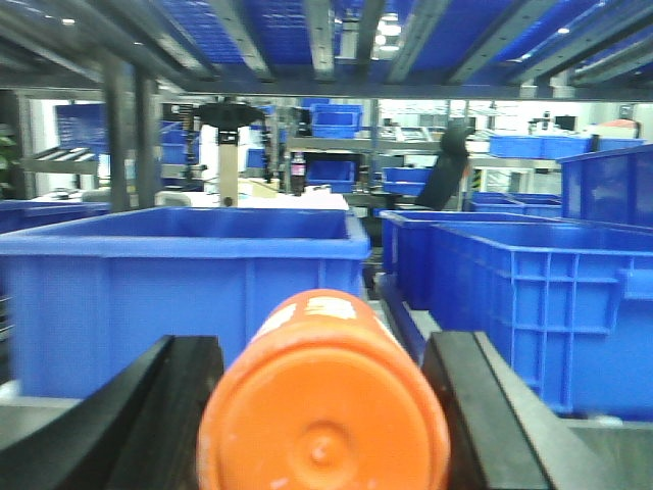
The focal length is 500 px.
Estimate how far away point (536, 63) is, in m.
1.078
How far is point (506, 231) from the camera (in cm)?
88.8
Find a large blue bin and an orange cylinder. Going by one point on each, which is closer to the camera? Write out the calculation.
Large blue bin: pixel (105, 285), depth ≈ 45.8 cm
Orange cylinder: pixel (322, 407), depth ≈ 8.4 cm
Compare the depths: 8.4 < 45.8
Answer: orange cylinder
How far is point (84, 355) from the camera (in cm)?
47.1
